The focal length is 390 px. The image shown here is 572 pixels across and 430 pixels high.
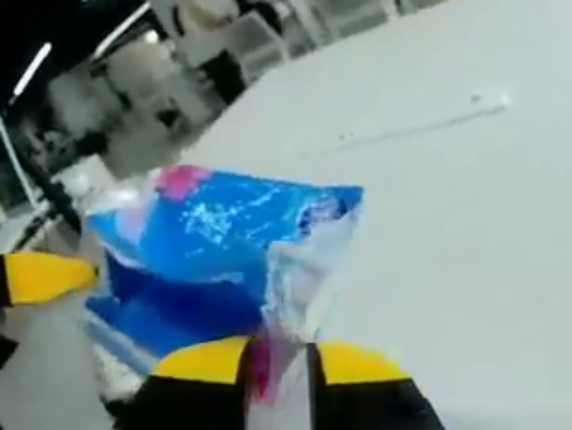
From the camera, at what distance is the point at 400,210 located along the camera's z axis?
369 millimetres

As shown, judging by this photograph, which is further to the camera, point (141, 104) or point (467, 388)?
point (141, 104)

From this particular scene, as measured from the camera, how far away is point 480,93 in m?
0.44

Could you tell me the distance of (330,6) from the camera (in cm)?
232.0

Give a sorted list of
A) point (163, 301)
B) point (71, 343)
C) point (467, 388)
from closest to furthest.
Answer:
point (163, 301), point (467, 388), point (71, 343)

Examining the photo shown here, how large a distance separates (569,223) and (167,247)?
0.905ft

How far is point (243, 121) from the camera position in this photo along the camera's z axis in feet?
2.93

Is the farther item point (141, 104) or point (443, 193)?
point (141, 104)

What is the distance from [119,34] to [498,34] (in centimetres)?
500.8

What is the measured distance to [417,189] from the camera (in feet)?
1.24

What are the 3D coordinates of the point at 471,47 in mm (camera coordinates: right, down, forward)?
(310, -264, 550)

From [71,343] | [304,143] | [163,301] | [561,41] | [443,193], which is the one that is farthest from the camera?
[304,143]

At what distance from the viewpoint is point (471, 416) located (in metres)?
0.19

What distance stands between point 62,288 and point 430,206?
1.004 feet

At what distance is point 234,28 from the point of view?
2840 millimetres

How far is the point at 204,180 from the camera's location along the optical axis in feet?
0.68

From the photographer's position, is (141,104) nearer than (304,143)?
No

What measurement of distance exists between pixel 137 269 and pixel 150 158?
14.696 feet

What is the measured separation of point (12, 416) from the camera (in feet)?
1.34

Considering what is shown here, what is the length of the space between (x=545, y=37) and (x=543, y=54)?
0.06 meters

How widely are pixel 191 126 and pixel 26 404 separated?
4198mm

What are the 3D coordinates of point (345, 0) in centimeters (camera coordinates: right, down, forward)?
(39.7, -136.1, 223.0)

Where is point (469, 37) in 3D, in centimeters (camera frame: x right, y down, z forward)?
(32.8, -29.9, 58.4)
